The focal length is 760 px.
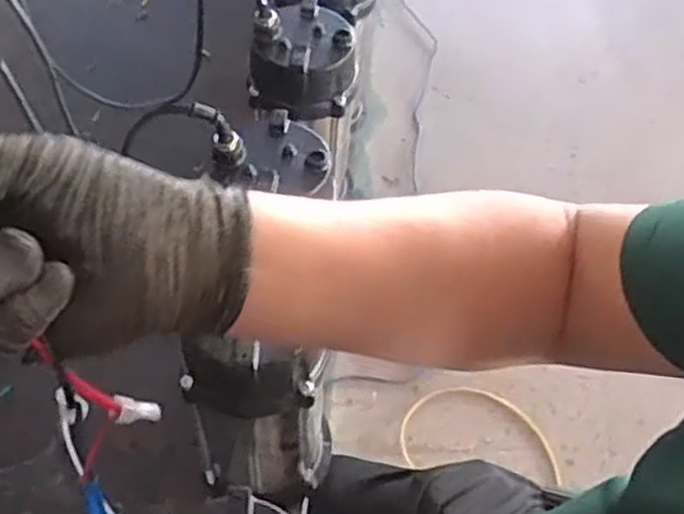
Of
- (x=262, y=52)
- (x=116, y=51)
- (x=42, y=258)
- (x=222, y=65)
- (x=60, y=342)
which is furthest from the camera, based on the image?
(x=116, y=51)

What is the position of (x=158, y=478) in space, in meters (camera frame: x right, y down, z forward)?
(-0.187, 0.226, 0.775)

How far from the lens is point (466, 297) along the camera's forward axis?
415 millimetres

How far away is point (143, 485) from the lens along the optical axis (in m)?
0.772

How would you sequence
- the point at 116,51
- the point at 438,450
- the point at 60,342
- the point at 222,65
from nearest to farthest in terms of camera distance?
the point at 60,342, the point at 222,65, the point at 116,51, the point at 438,450

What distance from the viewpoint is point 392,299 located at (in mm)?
397

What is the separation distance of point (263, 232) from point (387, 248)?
0.221ft

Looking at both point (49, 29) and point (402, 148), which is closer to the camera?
point (49, 29)

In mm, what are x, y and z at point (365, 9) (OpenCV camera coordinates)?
(29, -308, 946)

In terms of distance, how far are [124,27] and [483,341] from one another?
1047 millimetres

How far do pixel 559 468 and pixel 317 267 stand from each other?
1424 mm

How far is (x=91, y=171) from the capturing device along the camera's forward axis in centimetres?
30.5

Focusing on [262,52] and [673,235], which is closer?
[673,235]

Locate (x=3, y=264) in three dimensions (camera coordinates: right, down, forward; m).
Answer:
(-0.126, 0.003, 0.280)

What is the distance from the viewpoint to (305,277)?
1.218 feet

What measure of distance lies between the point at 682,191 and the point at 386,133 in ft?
3.463

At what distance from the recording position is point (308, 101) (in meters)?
0.828

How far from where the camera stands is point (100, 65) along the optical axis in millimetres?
1353

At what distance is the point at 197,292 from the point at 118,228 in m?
0.048

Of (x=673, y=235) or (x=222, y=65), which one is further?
(x=222, y=65)

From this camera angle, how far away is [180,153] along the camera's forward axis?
105.1cm

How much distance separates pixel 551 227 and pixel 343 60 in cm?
43.1

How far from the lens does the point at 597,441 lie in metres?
1.604
